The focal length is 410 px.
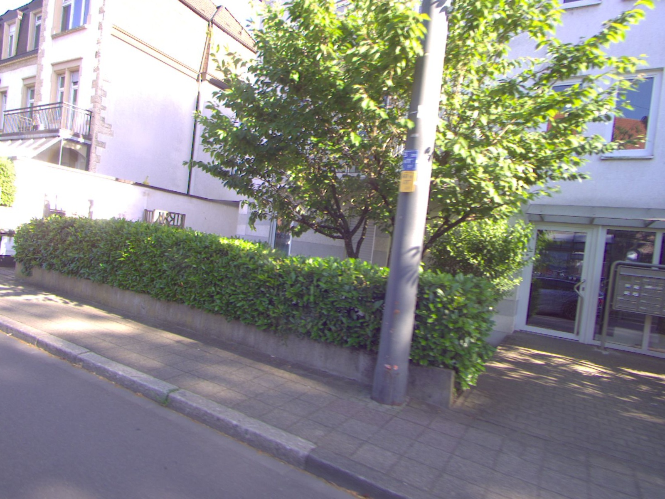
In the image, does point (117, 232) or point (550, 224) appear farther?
point (550, 224)

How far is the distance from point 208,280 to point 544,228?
6365 millimetres

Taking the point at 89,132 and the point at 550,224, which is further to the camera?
the point at 89,132

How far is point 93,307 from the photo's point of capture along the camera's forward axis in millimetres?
6766

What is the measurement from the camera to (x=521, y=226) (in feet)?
25.1

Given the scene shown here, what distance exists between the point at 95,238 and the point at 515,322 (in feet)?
25.5

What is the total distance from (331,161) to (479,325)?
2808 mm

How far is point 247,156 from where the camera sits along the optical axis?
6630 mm

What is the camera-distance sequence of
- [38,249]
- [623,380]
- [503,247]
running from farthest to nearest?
[38,249], [503,247], [623,380]

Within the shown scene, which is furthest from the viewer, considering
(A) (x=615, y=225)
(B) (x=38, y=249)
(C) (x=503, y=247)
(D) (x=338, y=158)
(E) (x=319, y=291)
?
(B) (x=38, y=249)

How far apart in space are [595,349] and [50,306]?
361 inches

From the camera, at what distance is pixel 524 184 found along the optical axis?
5.57m

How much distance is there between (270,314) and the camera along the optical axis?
16.5 feet

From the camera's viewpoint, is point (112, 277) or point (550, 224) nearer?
point (112, 277)

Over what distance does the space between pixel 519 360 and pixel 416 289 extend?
2927 mm

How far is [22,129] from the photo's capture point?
1926cm

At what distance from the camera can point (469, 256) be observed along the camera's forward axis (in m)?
6.39

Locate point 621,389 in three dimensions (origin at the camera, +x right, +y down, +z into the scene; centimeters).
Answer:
(359, 167, 517)

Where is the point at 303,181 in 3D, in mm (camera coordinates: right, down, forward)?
(-404, -899, 5713)

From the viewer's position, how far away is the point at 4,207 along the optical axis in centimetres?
1028

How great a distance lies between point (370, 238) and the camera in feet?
30.4

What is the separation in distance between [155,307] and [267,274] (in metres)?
2.29

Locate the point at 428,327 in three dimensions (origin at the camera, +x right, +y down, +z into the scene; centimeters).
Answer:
(96, 76, 414)
